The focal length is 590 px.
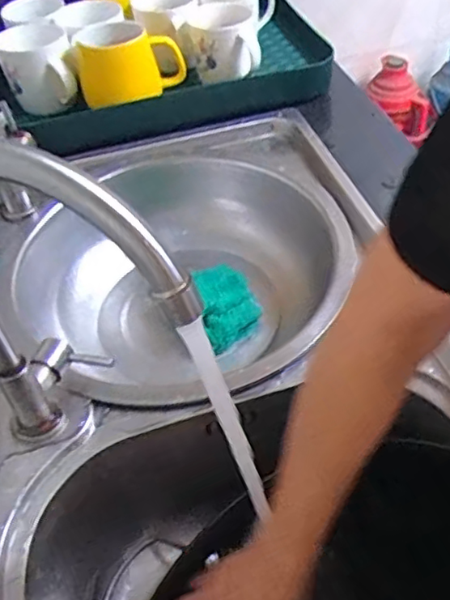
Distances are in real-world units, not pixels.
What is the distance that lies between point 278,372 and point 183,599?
0.197m

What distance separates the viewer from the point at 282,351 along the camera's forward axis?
0.491m

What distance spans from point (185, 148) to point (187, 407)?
0.348 metres

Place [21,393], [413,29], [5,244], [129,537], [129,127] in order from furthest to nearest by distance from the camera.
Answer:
[413,29] > [129,127] > [5,244] > [129,537] > [21,393]

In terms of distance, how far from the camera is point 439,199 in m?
0.276

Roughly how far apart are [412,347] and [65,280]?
41.7cm

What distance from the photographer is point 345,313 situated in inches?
14.13

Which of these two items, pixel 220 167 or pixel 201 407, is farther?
pixel 220 167

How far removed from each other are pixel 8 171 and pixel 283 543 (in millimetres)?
302

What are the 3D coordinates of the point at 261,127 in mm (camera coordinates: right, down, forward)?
(45, -208, 712)

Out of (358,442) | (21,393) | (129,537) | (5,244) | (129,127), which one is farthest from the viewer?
(129,127)

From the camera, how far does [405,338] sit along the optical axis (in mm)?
329

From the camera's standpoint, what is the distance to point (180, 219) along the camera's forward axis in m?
0.704

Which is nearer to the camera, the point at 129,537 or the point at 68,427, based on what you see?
the point at 68,427

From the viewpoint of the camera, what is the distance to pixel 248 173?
67.2 cm

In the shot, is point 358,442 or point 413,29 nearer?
point 358,442

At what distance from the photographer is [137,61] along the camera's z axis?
682 millimetres

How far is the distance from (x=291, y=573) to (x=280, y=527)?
3.3cm

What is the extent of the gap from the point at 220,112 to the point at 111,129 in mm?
130

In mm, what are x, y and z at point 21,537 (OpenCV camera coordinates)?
(-141, 165, 416)

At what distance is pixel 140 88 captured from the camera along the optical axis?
721 mm

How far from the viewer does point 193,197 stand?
69.3 centimetres

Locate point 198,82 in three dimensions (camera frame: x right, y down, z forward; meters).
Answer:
(-0.030, -0.255, 0.699)
